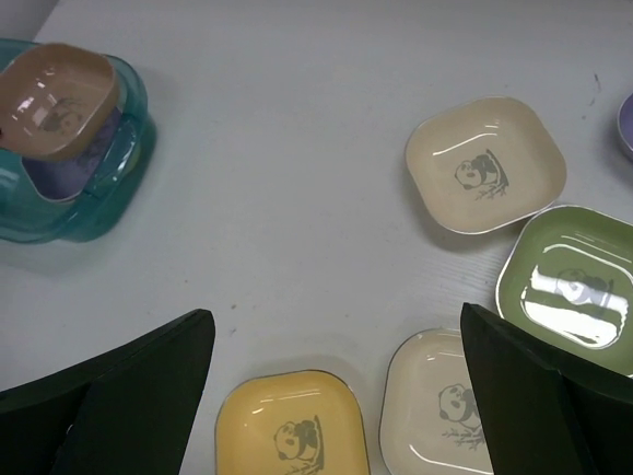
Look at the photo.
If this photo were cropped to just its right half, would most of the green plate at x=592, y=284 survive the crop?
Yes

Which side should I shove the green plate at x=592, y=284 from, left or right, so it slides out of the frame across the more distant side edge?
Right

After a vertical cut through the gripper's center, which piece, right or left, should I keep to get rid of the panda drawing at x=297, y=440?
Right

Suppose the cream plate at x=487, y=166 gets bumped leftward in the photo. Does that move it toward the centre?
Yes

